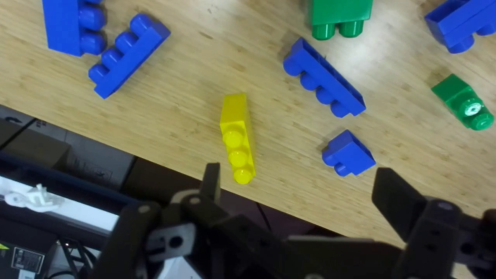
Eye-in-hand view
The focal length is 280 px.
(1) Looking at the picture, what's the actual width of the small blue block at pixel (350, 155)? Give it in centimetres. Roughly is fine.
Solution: I'd say 7 centimetres.
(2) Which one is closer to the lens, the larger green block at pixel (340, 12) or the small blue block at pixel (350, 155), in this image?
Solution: The larger green block is closest.
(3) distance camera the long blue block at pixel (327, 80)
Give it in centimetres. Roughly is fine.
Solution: About 35 centimetres from the camera.
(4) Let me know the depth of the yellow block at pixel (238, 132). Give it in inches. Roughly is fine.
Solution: Maybe 13 inches.
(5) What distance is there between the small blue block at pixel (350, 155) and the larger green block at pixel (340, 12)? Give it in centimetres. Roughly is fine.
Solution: Just about 21 centimetres.
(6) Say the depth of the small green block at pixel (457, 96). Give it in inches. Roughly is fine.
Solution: Somewhere near 14 inches.
